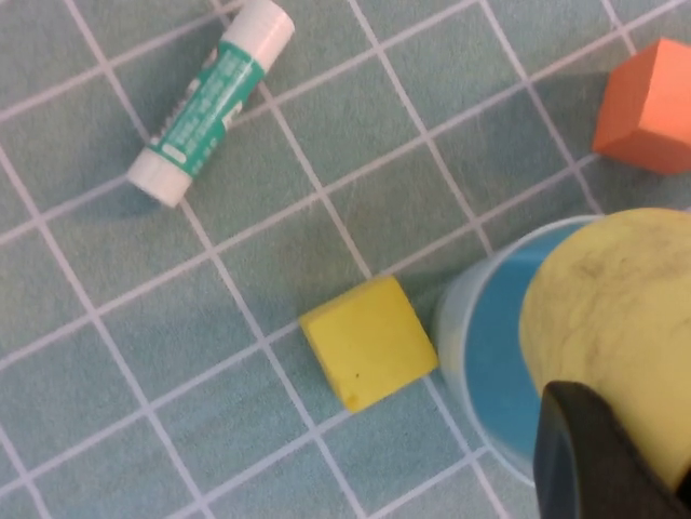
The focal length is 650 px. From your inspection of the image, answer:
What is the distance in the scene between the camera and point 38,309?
247 millimetres

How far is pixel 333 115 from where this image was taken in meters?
0.27

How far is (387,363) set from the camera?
0.749 feet

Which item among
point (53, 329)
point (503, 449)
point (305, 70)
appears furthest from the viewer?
point (305, 70)

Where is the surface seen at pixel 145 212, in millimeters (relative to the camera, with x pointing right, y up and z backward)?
(-79, 21, -256)

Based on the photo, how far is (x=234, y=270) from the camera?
25.9 centimetres

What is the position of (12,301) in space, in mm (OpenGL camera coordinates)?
(-124, -12, -246)

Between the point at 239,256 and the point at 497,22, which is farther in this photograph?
the point at 497,22

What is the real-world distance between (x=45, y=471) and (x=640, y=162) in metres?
0.27

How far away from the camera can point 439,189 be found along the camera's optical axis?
0.28 m

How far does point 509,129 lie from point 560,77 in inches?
1.33

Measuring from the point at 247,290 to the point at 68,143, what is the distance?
0.09 metres

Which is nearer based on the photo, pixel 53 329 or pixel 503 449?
pixel 503 449

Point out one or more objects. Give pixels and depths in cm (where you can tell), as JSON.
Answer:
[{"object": "glue stick", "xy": [211, 103], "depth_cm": 24.2}, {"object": "yellow cup", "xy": [615, 314]}, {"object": "blue cup", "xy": [486, 369]}]

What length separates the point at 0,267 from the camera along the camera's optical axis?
9.70 inches

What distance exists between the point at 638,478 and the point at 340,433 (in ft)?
0.61

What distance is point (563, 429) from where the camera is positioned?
102mm

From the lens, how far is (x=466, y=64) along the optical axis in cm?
28.2
